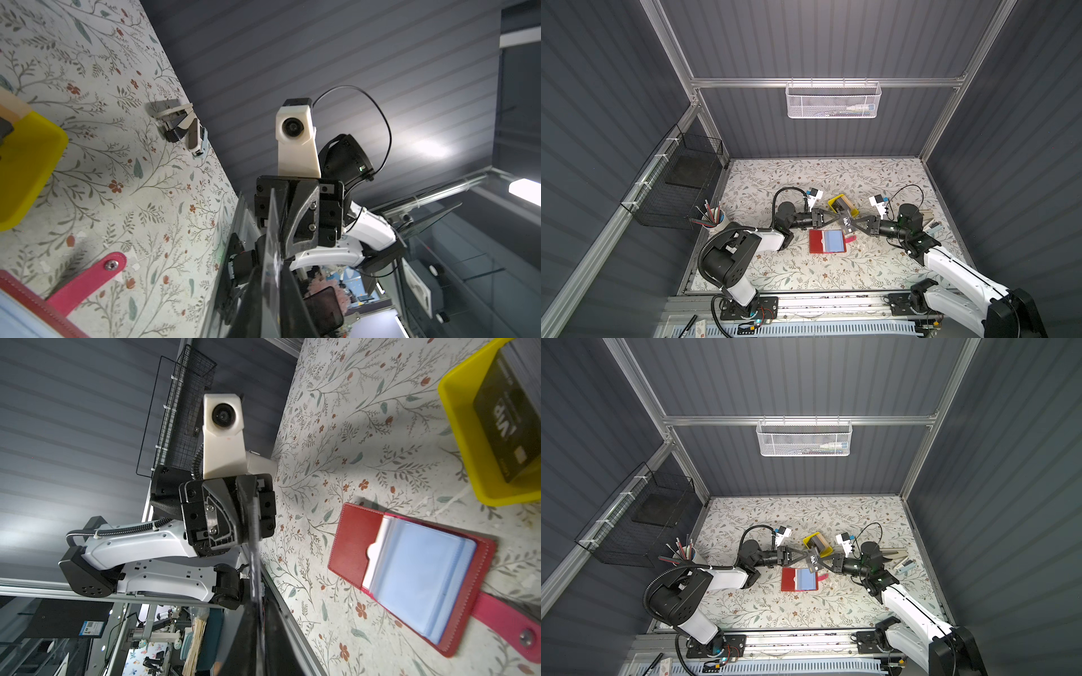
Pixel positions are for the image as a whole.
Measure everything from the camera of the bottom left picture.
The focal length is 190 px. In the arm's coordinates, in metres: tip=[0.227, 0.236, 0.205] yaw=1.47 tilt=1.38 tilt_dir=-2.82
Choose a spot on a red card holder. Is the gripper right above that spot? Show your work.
Red card holder: pixel (410, 572)
Going straight down, the gripper lands at: (473, 633)
Gap right in the picture: about -0.020 m
Gap up in the picture: about 0.053 m
Picture right, in the arm's axes = (cos(yaw), sin(yaw)) = (cos(1.47), sin(1.47)) = (0.101, 0.995)
Picture up, in the arm's axes = (-sin(yaw), cos(yaw)) = (-0.995, 0.101)
Move = gap right * picture right + gap up * picture up = -0.020 * (0.101, 0.995) + 0.053 * (-0.995, 0.101) = (-0.055, -0.015) m
Target = tip + move = (0.227, 0.236) + (-0.055, -0.015) = (0.172, 0.221) m
Length of the move = sqrt((-0.055)^2 + (-0.015)^2) = 0.057 m
Lined up (within 0.02 m)? 0.057 >= 0.02, so no
